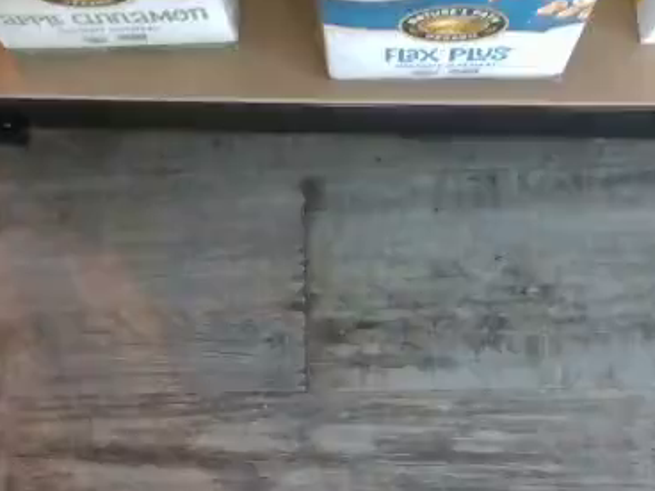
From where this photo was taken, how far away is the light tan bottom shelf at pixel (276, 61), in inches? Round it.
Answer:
23 in
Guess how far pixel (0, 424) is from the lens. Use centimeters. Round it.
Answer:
65 cm
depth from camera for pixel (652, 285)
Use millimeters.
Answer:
633 mm
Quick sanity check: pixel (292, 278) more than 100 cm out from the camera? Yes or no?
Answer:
no
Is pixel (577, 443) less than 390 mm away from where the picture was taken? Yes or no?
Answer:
no
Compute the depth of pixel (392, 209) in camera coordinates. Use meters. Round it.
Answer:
0.65 m
